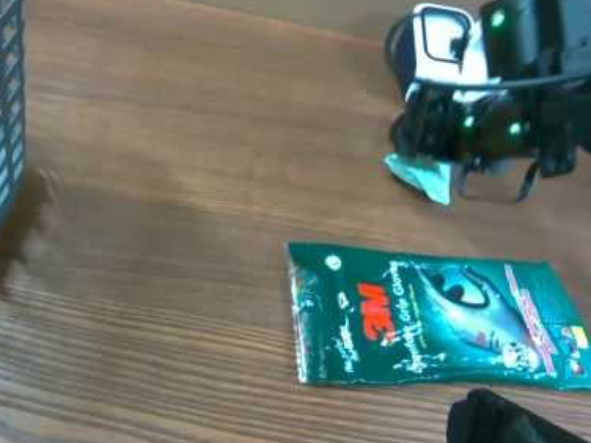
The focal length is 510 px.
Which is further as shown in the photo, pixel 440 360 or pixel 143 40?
pixel 143 40

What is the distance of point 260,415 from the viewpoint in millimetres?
400

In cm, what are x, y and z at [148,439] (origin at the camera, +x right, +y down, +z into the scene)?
(-10.9, 16.2, 36.3)

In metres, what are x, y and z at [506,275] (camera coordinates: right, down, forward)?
(0.210, 0.056, 0.552)

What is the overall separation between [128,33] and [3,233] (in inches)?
13.35

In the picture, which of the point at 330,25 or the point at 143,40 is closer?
the point at 143,40

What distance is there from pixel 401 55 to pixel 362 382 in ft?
1.537

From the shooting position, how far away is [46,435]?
341 millimetres

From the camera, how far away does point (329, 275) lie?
487 mm

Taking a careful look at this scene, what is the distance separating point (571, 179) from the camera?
708 mm

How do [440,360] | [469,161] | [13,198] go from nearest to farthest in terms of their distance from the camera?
[13,198]
[440,360]
[469,161]

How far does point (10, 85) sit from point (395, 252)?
38.6 centimetres

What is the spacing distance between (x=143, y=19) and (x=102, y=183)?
0.296 m

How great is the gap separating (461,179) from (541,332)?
0.193 metres

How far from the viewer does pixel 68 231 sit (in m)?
0.445

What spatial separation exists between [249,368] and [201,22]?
1.622 feet

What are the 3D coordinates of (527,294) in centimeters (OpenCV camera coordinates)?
(22.6, 7.3, 54.3)

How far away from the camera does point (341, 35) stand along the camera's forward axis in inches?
30.42

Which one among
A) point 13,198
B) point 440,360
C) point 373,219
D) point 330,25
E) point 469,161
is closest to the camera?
point 13,198

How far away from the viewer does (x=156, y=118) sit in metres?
0.565

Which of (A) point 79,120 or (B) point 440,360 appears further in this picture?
(A) point 79,120

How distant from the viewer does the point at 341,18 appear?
2.503ft

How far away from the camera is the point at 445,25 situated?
2.290 ft
